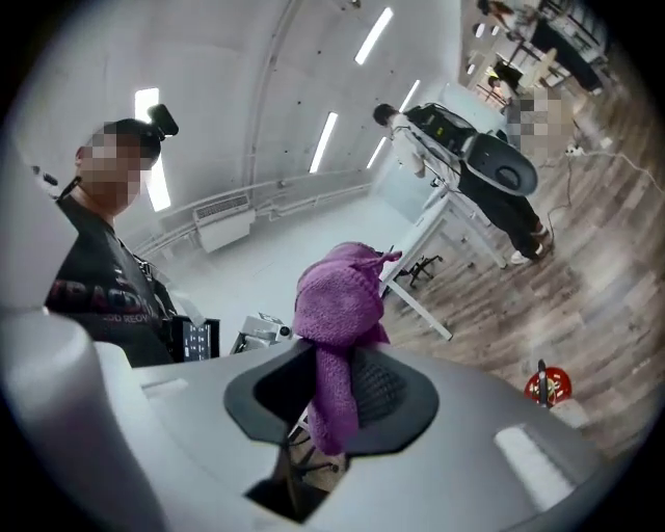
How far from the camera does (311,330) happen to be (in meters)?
0.094

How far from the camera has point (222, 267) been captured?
2.253 meters

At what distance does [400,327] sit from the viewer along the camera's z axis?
179.6 centimetres

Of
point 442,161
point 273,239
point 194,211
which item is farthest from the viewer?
point 273,239

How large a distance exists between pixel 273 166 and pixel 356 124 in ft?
8.860

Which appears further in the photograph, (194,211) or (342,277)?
(194,211)

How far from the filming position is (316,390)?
9.2 cm

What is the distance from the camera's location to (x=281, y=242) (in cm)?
306.7

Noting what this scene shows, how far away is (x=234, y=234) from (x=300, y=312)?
287.5 centimetres

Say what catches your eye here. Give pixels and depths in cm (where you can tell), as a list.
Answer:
- extinguisher (544, 386)
- cloth (333, 390): 8.7 cm

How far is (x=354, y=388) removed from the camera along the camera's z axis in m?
0.089

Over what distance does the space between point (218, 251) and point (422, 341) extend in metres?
3.168

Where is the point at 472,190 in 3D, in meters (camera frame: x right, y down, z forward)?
(0.847, -0.442, 0.739)

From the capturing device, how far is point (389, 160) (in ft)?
14.709

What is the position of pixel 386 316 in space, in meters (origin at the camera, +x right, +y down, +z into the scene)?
(0.843, 0.908, 2.472)

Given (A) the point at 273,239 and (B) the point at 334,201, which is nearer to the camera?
(A) the point at 273,239

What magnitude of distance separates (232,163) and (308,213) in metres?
2.201

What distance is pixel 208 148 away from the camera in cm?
147.9
